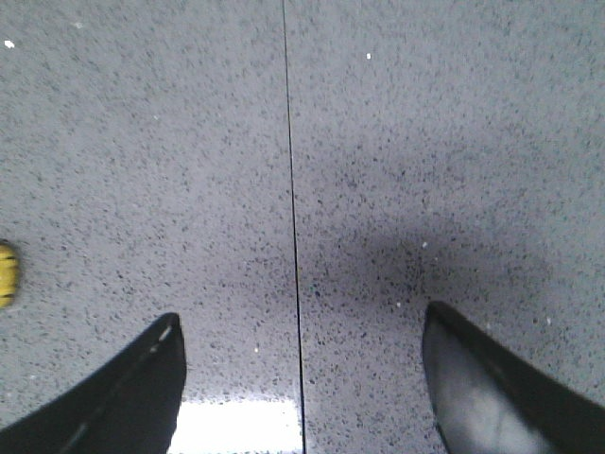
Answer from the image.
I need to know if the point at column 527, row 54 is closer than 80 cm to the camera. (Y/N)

Y.

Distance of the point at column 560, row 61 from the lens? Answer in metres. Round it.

Approximately 0.34 m.

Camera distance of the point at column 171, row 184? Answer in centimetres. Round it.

Roughly 33 cm from the viewpoint.

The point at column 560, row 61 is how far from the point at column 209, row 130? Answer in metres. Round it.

Around 0.26 m.

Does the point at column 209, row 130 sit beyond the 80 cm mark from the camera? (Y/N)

N.

